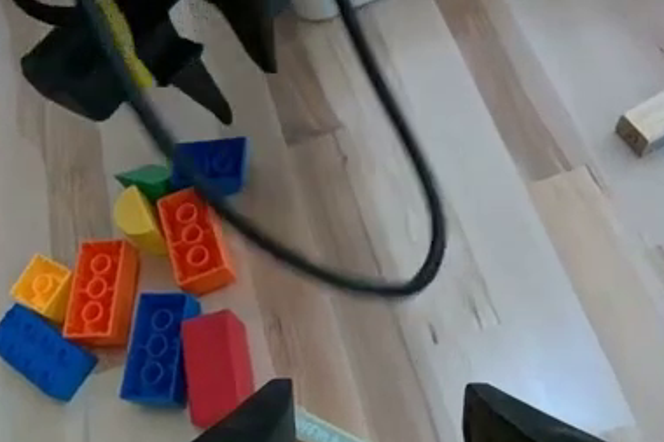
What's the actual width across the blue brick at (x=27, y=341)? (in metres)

0.032 m

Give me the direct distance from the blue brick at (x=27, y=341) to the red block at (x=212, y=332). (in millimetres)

123 mm

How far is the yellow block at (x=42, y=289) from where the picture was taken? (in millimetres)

358 mm

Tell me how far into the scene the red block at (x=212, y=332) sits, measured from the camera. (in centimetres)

31.3 cm

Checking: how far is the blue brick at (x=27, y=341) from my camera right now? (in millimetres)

343 mm

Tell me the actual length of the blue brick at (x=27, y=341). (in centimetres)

6.4 cm

